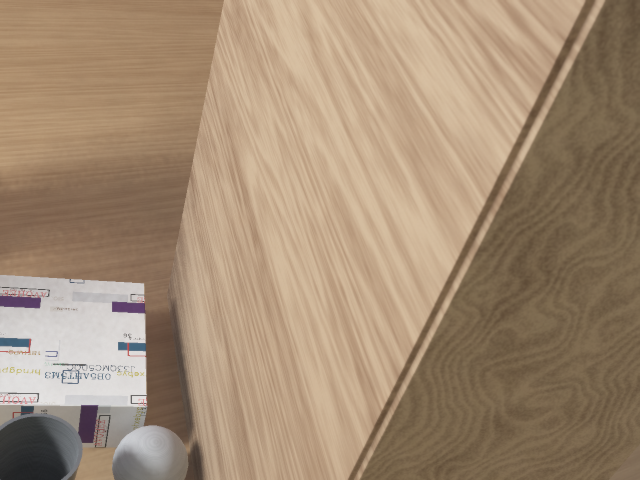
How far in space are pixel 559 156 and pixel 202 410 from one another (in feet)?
1.699

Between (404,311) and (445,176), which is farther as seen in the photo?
(404,311)

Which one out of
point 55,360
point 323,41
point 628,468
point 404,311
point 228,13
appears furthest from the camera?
point 628,468

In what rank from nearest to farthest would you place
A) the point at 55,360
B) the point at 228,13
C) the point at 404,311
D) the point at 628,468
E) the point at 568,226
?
the point at 568,226, the point at 404,311, the point at 228,13, the point at 55,360, the point at 628,468

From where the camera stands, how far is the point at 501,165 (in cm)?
28.1

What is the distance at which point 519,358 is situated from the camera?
1.176 feet

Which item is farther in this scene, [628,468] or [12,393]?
[628,468]

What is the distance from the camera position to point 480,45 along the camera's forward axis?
0.972ft

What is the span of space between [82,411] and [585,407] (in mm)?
464

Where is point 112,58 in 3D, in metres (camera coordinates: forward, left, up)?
(1.285, 0.337, 0.295)

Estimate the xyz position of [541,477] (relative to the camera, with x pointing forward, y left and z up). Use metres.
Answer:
(0.446, -0.125, -0.134)

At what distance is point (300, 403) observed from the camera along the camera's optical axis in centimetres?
47.3

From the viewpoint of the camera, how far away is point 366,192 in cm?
39.1

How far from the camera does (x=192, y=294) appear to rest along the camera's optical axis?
78.0cm

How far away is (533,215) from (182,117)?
97.3 centimetres

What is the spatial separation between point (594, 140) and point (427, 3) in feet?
0.335

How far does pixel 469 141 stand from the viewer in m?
0.301

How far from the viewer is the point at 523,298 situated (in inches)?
12.94

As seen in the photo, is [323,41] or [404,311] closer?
[404,311]

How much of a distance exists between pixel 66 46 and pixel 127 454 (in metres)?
0.811

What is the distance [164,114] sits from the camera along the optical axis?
120.0cm

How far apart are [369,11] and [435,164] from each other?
10.9 cm

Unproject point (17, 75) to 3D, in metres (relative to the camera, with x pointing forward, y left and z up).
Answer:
(1.177, 0.450, 0.245)
